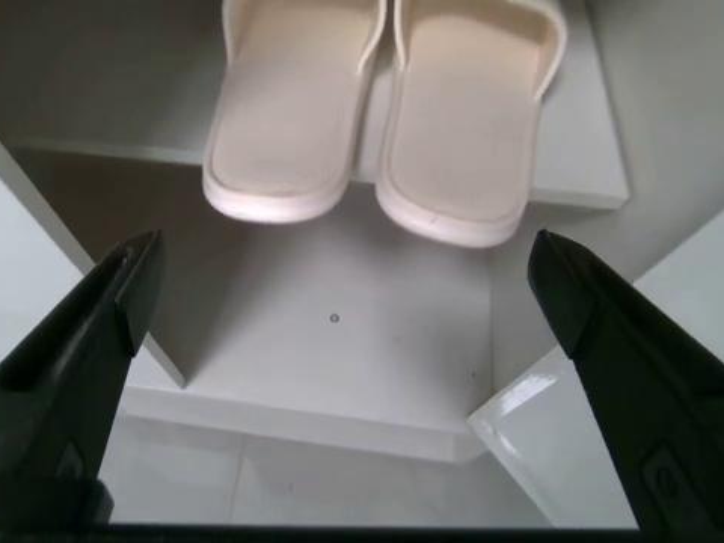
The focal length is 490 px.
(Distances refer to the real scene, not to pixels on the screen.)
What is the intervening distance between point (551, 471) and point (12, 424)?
352 mm

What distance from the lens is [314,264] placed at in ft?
1.52

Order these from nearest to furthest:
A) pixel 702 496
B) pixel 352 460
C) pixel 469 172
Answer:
pixel 702 496
pixel 469 172
pixel 352 460

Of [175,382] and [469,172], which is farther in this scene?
[175,382]

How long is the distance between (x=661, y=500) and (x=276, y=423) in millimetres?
499

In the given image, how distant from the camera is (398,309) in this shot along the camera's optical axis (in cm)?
44.6

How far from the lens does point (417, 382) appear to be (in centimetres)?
41.9

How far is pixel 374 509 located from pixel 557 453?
0.26 metres

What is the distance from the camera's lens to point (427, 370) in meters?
0.42

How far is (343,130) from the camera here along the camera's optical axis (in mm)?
255

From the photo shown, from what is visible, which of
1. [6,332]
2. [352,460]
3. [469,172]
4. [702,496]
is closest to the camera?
[702,496]

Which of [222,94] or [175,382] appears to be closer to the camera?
[222,94]

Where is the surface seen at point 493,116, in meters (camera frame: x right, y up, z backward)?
(0.066, 0.079, -0.258)

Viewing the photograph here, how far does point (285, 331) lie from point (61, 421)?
366 millimetres

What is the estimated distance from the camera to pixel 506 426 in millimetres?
353

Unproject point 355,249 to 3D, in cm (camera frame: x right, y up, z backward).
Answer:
(-0.8, 2.1, -47.1)

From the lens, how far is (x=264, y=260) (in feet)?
1.53

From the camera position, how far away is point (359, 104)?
265mm

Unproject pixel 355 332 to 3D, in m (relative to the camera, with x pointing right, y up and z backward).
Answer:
(-0.007, -0.054, -0.437)

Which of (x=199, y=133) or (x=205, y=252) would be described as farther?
(x=205, y=252)

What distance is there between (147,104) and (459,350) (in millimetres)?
307

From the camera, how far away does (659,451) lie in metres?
0.09

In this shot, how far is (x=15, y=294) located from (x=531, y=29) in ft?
1.15
